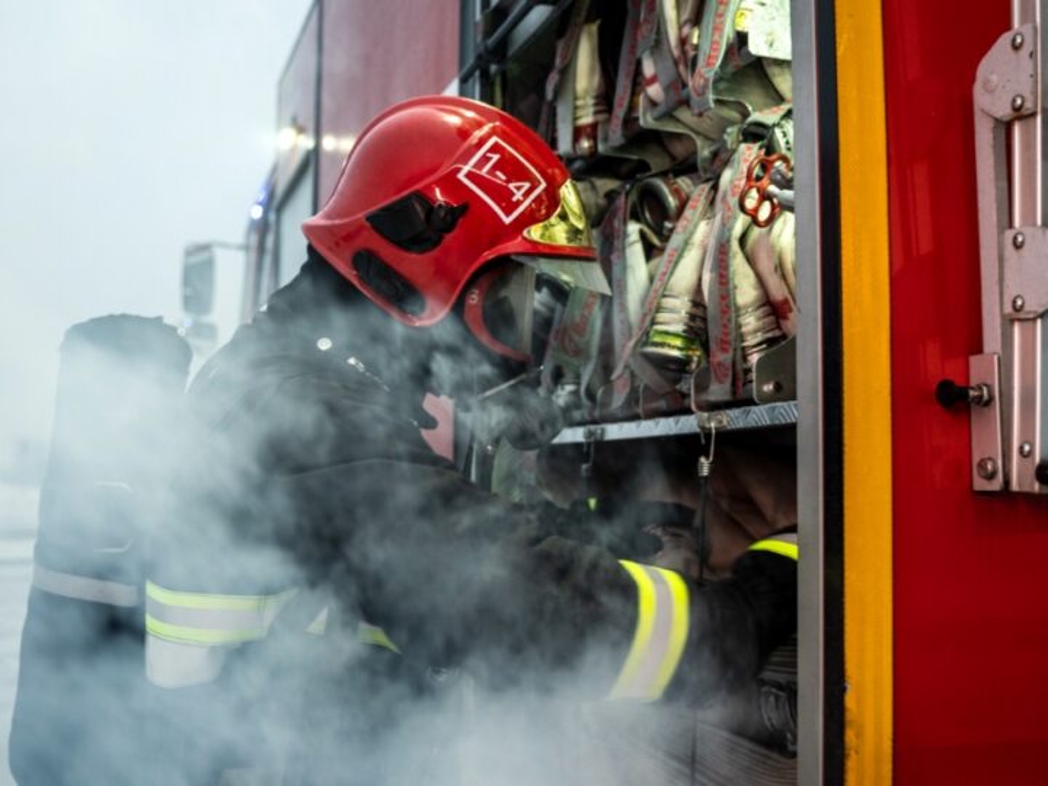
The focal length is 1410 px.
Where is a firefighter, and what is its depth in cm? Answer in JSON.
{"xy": [390, 515], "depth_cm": 138.6}
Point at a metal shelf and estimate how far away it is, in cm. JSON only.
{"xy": [684, 425], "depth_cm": 175.3}
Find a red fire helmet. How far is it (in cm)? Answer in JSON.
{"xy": [446, 207], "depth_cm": 164.0}
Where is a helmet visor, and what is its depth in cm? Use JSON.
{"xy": [569, 272], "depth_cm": 172.9}
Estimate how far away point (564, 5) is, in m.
2.10
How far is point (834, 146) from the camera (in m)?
1.25
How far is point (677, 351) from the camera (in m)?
1.81
